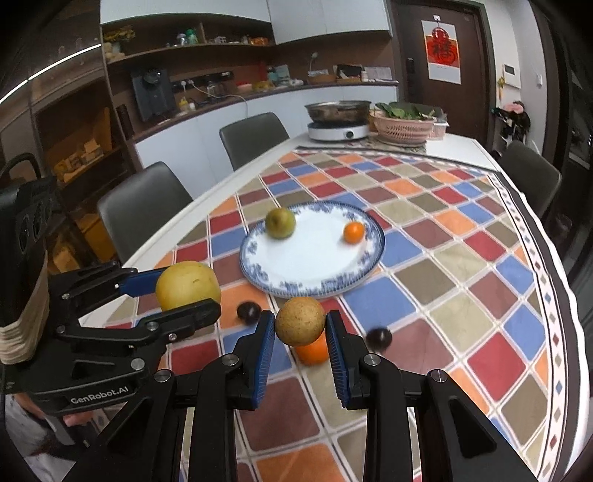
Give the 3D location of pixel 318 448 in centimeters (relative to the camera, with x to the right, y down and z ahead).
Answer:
(1.6, 16.9, 14.6)

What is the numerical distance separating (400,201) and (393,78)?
189.6 centimetres

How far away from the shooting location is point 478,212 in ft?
1.150

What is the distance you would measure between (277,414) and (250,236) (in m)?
0.273

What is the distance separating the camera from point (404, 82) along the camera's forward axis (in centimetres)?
150.2

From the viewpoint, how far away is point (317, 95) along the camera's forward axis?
5.429ft

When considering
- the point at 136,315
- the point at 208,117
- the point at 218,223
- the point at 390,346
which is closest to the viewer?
the point at 390,346

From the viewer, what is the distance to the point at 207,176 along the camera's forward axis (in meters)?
1.144

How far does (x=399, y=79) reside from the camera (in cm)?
145.0

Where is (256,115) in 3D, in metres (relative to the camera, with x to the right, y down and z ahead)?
(-0.208, -0.669, 0.936)

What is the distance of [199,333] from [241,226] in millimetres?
229

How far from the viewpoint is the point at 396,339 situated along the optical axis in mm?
215

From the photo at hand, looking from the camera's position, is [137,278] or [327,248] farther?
[327,248]

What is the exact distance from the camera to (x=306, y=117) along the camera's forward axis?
6.207 ft

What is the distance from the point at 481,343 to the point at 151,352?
295 mm

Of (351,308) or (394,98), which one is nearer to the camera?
(351,308)

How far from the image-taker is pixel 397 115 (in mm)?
693

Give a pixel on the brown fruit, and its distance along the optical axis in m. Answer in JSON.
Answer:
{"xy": [300, 320], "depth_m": 0.110}
